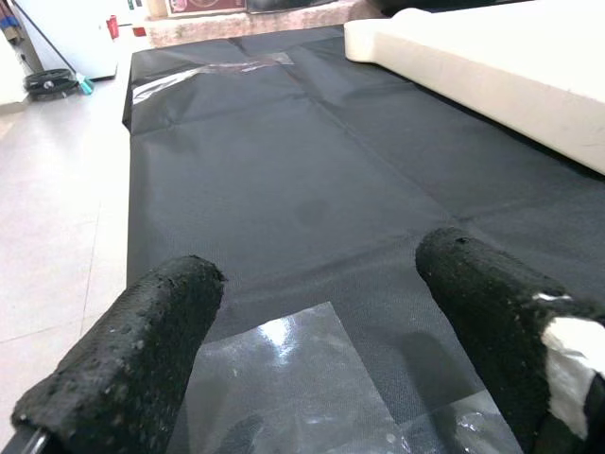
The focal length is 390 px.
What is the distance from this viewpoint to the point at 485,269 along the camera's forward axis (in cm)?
7.6

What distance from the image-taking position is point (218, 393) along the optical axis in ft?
0.375

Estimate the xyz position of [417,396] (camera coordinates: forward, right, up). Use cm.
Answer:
(10.9, 3.2, -4.8)

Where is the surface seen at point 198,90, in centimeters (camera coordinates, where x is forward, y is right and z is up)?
(36.7, -10.2, 13.0)

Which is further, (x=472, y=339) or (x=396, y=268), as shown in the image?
(x=396, y=268)

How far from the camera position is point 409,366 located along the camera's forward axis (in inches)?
4.64

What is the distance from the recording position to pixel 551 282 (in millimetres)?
67

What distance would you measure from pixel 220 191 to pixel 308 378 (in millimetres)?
126

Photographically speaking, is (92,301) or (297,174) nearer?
(297,174)

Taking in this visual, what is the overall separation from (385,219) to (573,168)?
0.372 feet

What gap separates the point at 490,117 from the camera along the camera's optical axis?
0.884ft

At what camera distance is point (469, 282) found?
80 millimetres

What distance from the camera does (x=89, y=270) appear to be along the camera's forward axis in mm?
1231

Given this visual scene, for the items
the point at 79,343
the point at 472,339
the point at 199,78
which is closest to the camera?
the point at 79,343

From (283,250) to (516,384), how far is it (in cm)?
11.2

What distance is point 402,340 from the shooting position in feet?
0.413

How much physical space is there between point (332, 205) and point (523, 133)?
0.141 meters

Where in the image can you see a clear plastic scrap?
(283, 379)
